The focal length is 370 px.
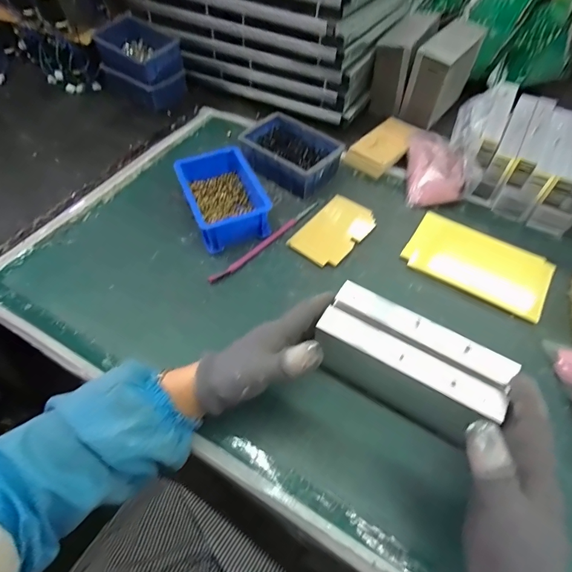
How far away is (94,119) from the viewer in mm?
687

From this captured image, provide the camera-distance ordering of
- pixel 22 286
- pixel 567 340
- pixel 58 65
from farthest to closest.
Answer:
1. pixel 58 65
2. pixel 22 286
3. pixel 567 340

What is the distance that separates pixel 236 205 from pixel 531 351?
42.1 cm

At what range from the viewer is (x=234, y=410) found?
0.363 meters

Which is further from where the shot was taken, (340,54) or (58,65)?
(58,65)

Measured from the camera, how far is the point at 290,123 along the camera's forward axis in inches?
24.15

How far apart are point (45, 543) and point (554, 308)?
0.559 meters

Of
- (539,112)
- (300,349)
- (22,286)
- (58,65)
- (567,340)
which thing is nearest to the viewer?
(300,349)

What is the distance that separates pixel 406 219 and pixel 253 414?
1.138ft

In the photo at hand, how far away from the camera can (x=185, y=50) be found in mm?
684

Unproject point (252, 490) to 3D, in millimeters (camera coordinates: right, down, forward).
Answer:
(-30, 184, 333)

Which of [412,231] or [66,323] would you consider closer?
[66,323]

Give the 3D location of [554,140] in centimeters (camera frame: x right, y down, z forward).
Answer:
(37.0, -20.1, 50.9)

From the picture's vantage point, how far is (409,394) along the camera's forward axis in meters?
0.374

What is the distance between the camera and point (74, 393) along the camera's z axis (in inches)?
12.91

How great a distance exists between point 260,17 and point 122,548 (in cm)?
80.7

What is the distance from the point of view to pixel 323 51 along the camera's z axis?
58.9 centimetres

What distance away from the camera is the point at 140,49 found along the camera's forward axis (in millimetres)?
733

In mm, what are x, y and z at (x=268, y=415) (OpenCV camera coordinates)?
(-18, 130, 370)

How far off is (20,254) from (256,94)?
0.517 metres

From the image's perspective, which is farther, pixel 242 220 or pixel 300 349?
pixel 242 220

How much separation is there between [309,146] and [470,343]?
15.79 inches

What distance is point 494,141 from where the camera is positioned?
1.705ft
